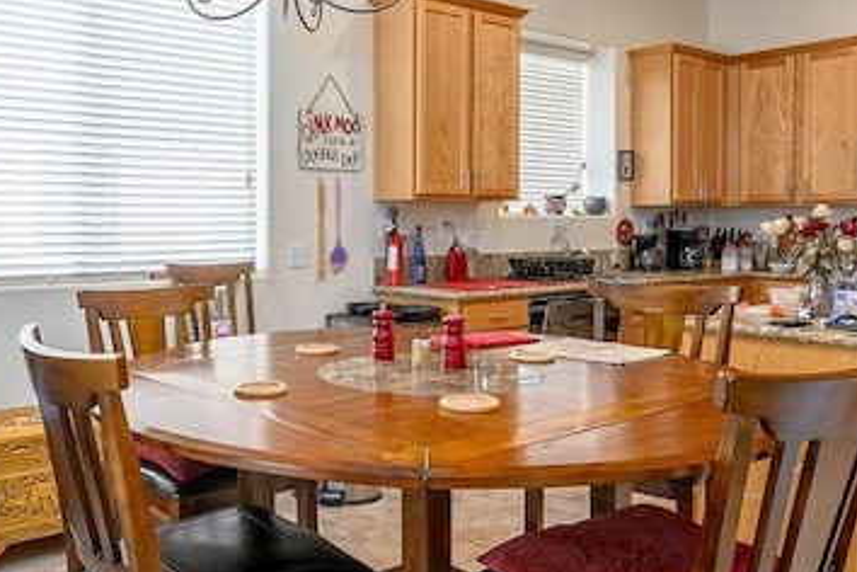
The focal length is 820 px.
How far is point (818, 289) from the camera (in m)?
2.963
